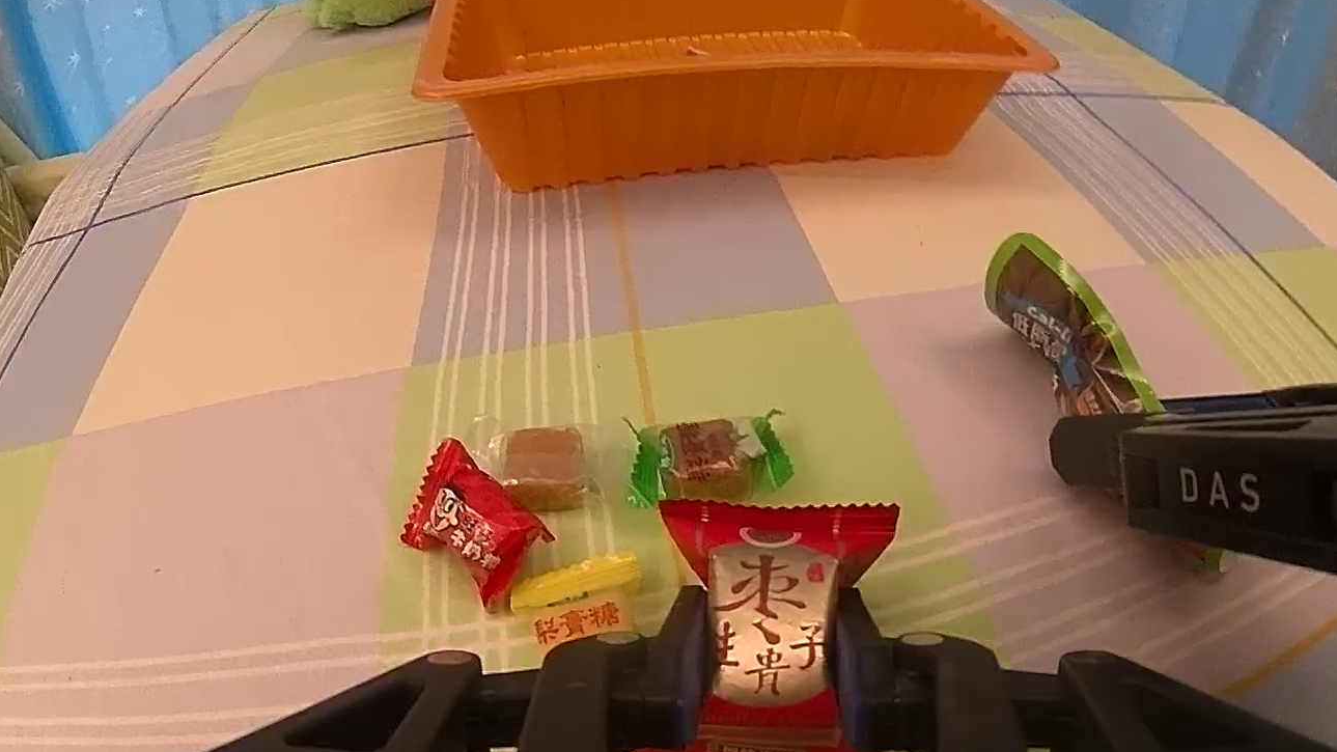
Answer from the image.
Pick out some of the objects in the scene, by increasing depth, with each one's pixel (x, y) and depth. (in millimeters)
1. red wrapped candy: [457, 506]; 173 mm
2. yellow wrapped candy: [591, 596]; 175 mm
3. clear wrapped brown candy: [544, 469]; 195 mm
4. green wrapped candy: [742, 458]; 197 mm

